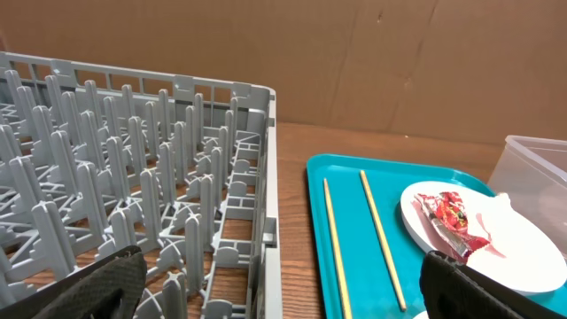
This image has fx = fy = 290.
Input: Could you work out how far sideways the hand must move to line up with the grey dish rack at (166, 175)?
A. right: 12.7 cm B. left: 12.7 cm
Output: B.
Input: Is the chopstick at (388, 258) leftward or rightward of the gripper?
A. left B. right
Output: B.
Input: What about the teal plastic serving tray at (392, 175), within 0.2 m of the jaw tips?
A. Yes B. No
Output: B.
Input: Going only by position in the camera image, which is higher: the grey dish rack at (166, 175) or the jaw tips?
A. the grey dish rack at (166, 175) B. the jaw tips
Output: A.
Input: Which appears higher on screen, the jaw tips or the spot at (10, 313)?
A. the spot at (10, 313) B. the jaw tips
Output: B.
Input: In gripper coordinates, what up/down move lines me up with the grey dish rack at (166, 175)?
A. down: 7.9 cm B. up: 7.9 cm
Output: A.
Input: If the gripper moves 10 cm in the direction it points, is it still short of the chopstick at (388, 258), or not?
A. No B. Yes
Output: B.
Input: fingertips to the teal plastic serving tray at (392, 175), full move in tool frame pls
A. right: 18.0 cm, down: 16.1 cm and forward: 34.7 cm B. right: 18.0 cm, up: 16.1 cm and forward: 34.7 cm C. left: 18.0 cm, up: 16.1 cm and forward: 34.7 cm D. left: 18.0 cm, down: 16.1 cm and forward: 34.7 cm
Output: A.
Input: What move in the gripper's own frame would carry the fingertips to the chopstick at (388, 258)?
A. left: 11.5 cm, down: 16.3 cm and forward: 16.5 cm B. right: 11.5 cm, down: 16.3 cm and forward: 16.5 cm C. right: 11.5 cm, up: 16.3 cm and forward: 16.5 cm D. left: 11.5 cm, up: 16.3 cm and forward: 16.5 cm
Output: B.
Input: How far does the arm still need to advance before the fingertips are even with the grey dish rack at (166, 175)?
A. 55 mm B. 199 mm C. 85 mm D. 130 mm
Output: B.
